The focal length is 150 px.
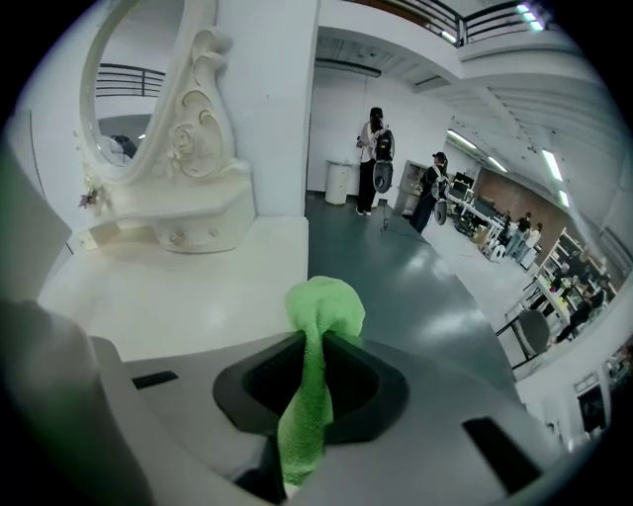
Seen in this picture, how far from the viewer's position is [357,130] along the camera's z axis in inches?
83.58

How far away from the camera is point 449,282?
130.6 cm

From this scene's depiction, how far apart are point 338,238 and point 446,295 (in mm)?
1297

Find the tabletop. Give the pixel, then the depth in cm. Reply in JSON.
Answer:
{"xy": [188, 288], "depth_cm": 17.6}

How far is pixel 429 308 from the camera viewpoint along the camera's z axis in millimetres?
1036

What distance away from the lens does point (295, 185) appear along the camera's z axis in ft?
1.04

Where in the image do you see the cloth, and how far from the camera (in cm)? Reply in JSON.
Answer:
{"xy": [321, 317], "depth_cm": 10.9}

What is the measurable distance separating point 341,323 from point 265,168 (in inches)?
12.80

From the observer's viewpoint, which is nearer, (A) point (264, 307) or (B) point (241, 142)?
(A) point (264, 307)

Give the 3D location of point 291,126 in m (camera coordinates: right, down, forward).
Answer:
(-0.052, -0.256, 0.236)

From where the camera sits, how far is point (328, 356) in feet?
0.31

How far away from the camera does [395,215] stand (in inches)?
101.59

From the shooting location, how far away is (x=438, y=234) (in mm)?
2316

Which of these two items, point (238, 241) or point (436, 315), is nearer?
point (238, 241)

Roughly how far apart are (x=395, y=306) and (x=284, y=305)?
3.711 feet

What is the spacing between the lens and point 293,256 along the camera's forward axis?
0.817ft

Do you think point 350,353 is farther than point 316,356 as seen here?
No

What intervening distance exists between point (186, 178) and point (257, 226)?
0.20 m

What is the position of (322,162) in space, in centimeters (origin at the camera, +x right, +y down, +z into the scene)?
(9.9, -170.3, 245.7)
